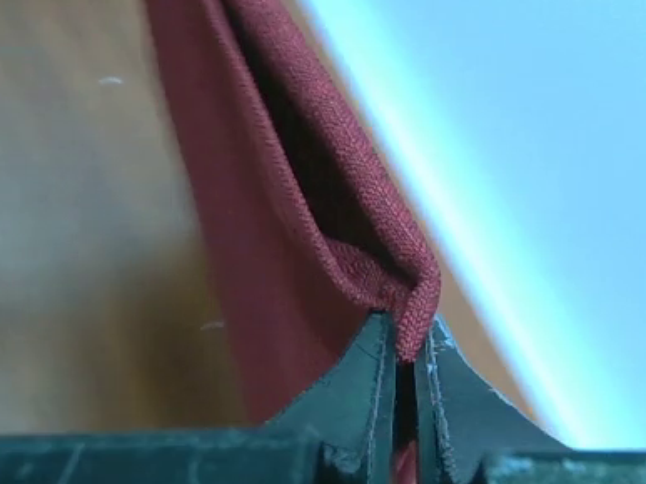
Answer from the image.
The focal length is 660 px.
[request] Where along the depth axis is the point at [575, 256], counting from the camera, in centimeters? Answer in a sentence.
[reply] Relative to the camera, the point at [575, 256] sits at a depth of 47.4 centimeters.
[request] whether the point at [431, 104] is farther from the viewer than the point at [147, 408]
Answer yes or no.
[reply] Yes.
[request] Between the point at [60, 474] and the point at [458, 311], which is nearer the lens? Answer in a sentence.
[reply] Of the point at [458, 311] and the point at [60, 474], the camera is closer to the point at [60, 474].
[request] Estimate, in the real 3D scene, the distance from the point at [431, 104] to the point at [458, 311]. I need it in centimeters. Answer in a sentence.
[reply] The actual distance between the point at [431, 104] and the point at [458, 311] is close to 17.5 centimeters.
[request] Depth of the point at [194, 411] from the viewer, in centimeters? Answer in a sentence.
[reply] The picture puts the point at [194, 411] at a depth of 40.0 centimeters.
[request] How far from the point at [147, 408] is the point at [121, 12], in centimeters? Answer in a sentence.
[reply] The distance from the point at [121, 12] to the point at [147, 408] is 30.5 centimeters.
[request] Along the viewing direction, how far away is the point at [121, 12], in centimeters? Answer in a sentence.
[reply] Looking through the camera, the point at [121, 12] is about 52.2 centimeters away.
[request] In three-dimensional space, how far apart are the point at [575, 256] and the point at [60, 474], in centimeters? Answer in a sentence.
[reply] The real-world distance between the point at [575, 256] and the point at [60, 474] is approximately 48.3 centimeters.
